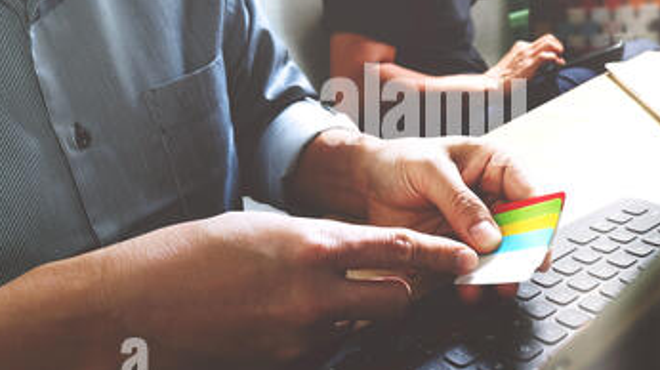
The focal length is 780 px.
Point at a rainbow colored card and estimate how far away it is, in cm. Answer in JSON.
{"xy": [519, 241], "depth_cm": 45.3}
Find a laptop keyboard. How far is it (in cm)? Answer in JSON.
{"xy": [495, 327], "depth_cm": 40.2}
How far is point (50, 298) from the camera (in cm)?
38.1
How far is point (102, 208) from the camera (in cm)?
58.8
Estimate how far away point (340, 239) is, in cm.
40.2
